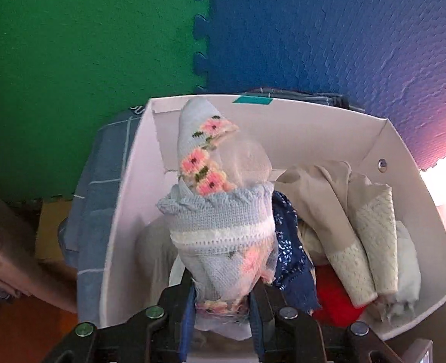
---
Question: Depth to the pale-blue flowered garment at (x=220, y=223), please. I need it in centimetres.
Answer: 9.1

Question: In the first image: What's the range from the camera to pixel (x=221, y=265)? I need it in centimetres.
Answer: 9.0

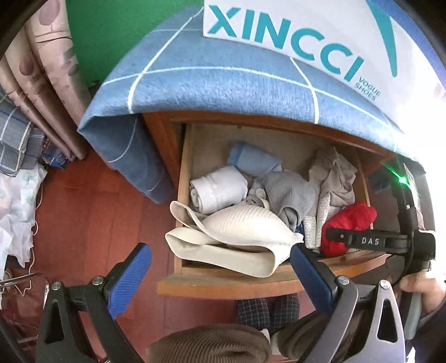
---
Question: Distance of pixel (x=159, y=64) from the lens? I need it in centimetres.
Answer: 11.6

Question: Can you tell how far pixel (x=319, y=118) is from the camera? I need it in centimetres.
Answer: 10.6

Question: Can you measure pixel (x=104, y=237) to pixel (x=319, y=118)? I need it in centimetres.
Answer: 71.6

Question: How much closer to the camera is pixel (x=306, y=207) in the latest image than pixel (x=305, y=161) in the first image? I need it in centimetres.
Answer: 5.8

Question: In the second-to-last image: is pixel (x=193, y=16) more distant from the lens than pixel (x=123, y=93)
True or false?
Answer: false

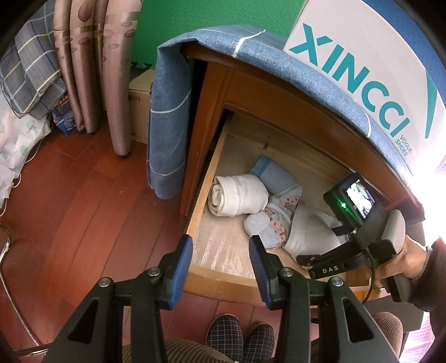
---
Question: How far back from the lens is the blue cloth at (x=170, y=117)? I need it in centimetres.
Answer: 17.3

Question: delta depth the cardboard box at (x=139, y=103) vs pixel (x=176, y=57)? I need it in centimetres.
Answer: 35.2

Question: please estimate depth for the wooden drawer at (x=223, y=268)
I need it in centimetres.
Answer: 24.5

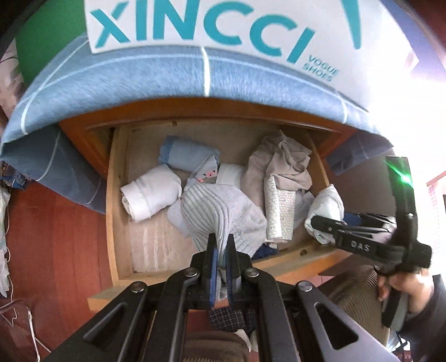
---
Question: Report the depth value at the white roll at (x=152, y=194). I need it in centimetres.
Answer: 24.3

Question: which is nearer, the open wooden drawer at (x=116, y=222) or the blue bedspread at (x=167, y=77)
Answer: blue bedspread

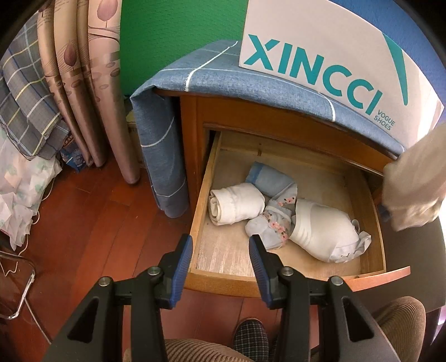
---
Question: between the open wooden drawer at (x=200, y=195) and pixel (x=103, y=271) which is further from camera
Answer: pixel (x=103, y=271)

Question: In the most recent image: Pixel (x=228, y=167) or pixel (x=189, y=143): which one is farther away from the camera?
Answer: pixel (x=228, y=167)

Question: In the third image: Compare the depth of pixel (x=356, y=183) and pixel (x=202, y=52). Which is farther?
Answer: pixel (x=356, y=183)

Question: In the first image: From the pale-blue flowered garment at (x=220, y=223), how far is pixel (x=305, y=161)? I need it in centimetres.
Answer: 25.6

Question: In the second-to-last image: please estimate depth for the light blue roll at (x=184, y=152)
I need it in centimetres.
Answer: 28.4

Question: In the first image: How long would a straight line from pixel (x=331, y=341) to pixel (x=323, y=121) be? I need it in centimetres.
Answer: 25.7

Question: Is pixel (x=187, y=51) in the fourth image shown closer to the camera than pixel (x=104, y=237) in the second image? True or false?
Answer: true

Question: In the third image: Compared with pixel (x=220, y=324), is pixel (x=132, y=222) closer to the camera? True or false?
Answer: false

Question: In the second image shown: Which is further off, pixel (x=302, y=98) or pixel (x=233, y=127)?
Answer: pixel (x=233, y=127)

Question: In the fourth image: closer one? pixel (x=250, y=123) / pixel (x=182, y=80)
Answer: pixel (x=182, y=80)

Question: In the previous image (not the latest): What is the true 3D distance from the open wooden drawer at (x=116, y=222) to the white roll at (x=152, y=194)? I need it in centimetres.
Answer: 7.0

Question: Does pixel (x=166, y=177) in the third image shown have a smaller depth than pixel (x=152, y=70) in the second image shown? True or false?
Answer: false

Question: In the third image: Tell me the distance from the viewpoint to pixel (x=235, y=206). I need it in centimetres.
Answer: 24.7

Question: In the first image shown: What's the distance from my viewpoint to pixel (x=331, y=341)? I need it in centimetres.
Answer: 6.2

